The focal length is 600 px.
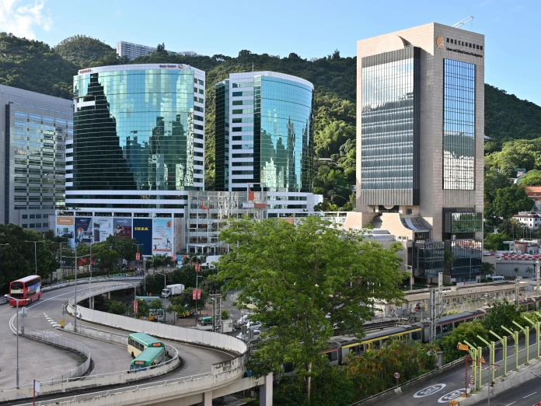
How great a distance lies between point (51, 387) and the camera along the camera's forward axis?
1269 inches

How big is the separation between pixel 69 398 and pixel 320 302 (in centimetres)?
1935

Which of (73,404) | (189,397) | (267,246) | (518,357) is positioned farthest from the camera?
(518,357)

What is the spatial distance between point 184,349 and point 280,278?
959 cm

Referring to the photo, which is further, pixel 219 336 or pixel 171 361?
pixel 219 336

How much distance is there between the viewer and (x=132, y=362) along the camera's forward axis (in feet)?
126

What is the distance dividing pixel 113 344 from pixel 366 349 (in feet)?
72.5

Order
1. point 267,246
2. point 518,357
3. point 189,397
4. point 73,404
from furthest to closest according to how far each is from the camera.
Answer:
point 518,357 > point 267,246 > point 189,397 > point 73,404

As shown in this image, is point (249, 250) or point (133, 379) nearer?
point (133, 379)

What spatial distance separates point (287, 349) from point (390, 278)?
1022 centimetres

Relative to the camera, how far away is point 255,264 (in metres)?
42.9

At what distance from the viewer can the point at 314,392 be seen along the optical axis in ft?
142

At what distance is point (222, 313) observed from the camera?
69345mm

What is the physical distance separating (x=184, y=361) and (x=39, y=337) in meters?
16.6

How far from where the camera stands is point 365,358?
48866 millimetres

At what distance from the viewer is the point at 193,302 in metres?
79.4

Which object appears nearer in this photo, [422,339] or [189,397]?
[189,397]

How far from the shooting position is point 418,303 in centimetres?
7259

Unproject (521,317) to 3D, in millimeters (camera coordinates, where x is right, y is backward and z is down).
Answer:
(26572, -63836, 12170)

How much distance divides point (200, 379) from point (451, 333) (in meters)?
33.6

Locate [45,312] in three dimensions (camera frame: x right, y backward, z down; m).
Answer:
(-25.54, -67.36, 12.41)

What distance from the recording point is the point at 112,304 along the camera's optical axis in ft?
257

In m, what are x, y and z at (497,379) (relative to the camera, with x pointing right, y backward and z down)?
(18.59, -49.38, 14.46)
